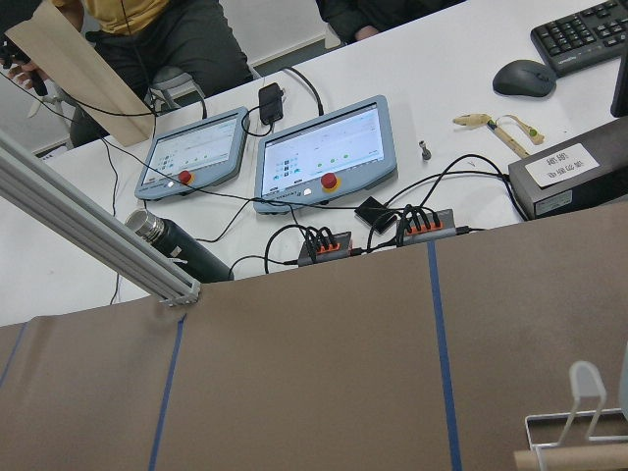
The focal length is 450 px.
A gripper closing on the mouse needs an opening of about 6.2 cm.
The distance from the camera to the mouse is 79.7 cm.
A straight line from the mouse near 526,78 to the keyboard near 572,43 would be 11.1 cm long.
